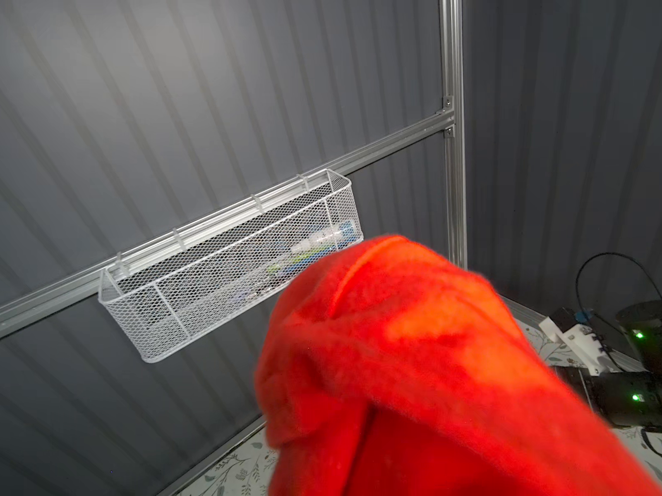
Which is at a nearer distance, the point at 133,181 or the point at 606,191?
the point at 133,181

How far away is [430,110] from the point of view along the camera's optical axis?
2.192 ft

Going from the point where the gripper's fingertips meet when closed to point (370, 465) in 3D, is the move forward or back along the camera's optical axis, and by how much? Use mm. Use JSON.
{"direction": "back", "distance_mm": 22}

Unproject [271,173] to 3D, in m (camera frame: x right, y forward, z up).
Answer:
(-0.112, 0.518, 0.130)

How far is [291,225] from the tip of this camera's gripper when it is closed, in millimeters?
366

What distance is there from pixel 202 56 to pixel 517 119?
0.61 m

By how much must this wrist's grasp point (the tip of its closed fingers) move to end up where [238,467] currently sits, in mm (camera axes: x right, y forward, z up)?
(-195, 492, -383)

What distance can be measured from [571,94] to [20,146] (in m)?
0.84

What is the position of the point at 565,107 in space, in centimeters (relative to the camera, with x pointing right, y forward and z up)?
(43.1, 51.7, 24.2)

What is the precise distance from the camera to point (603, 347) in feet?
1.33

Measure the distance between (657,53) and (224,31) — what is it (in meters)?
0.63

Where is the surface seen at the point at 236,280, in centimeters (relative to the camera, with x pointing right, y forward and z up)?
(-15.8, 46.4, -5.1)

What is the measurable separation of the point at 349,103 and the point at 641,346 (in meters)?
0.54

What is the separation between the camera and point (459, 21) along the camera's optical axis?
0.59 metres

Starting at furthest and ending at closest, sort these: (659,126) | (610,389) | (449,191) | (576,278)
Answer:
(449,191) > (576,278) > (659,126) > (610,389)

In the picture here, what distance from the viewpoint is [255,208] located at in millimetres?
505

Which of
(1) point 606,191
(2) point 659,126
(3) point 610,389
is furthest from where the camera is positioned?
(1) point 606,191

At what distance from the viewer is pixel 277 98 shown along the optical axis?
482mm

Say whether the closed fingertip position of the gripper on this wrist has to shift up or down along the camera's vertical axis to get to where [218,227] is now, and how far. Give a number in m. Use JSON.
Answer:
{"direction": "up", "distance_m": 0.084}

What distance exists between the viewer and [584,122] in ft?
1.65

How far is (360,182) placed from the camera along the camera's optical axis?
624 millimetres

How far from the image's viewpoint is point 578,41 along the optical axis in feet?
1.53

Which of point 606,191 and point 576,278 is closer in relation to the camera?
point 606,191

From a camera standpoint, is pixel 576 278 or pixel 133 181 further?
pixel 576 278

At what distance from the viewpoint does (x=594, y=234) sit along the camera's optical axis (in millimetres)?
565

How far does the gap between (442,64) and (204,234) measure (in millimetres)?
623

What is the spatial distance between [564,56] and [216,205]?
65.3 cm
